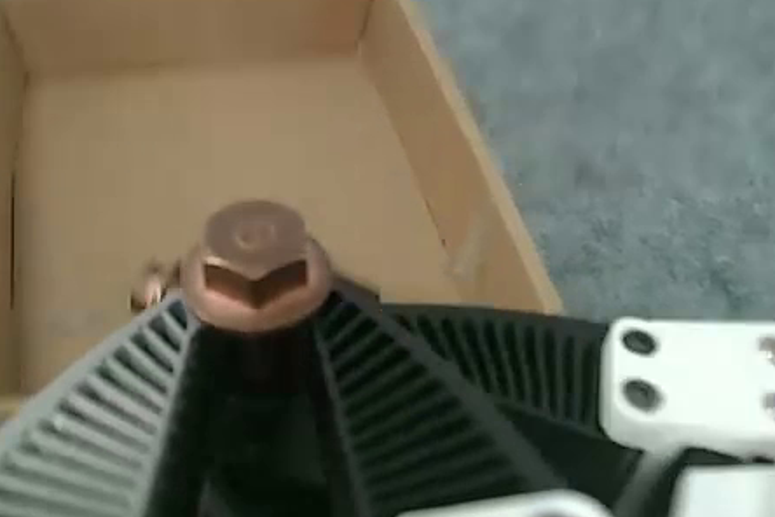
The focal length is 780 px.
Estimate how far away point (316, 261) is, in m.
0.121
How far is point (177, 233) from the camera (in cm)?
26.0
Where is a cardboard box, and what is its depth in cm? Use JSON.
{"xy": [126, 109], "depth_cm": 29.5}
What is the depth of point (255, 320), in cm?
11.5
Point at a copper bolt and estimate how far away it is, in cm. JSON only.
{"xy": [259, 275], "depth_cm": 11.3}
